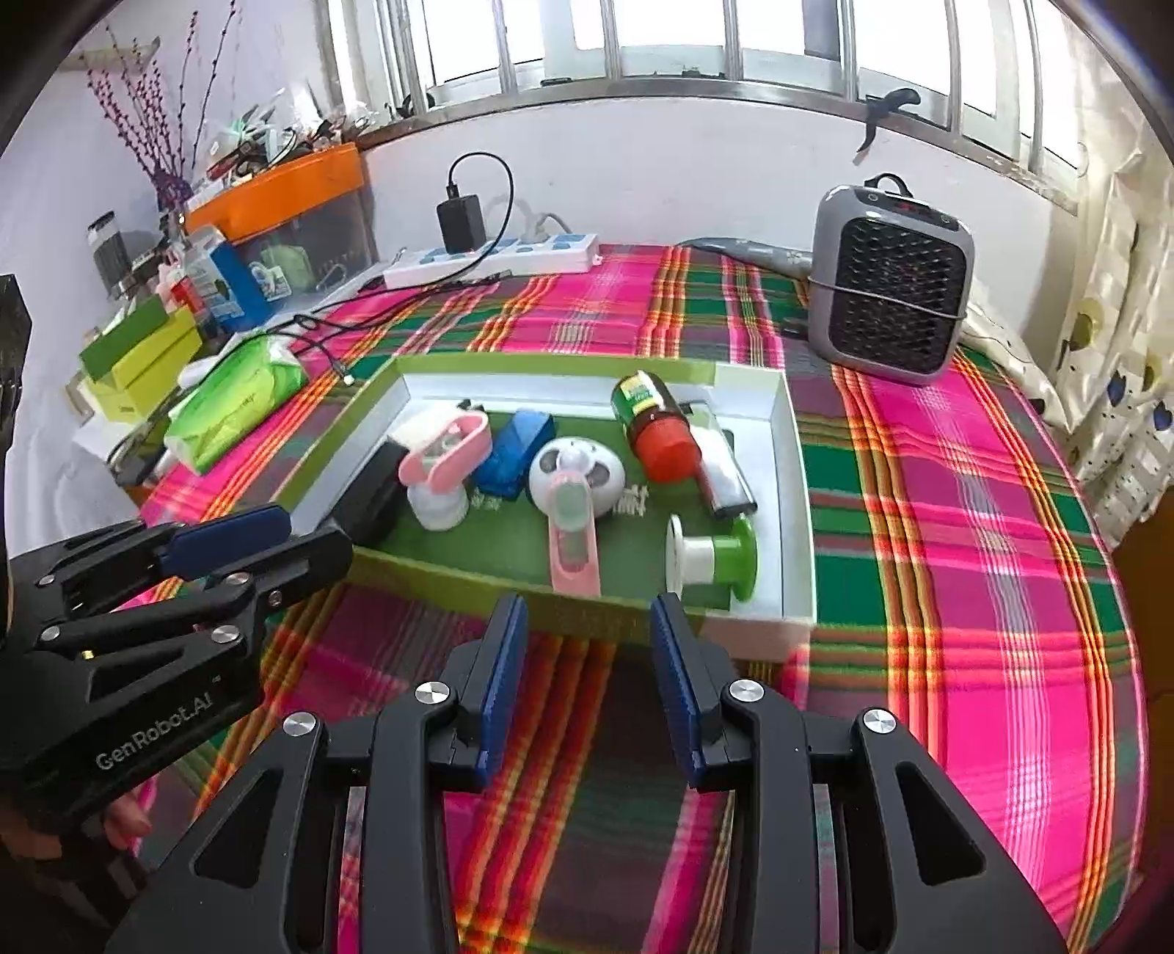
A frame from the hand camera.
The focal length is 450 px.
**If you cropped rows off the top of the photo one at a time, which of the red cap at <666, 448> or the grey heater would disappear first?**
The grey heater

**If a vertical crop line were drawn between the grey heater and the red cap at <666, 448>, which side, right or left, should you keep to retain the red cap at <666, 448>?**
Left

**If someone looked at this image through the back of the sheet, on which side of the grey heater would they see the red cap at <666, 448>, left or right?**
Right

